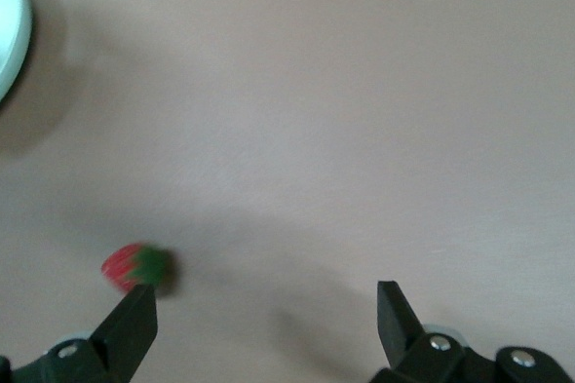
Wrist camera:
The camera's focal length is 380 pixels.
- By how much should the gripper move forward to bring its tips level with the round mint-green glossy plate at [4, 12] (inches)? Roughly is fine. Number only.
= 7
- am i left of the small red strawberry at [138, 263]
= No
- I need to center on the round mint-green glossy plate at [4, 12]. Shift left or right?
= left
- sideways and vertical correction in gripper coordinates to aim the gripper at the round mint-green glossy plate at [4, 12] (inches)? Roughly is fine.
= left by 9, then up by 6
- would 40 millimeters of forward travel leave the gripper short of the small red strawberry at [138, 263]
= Yes
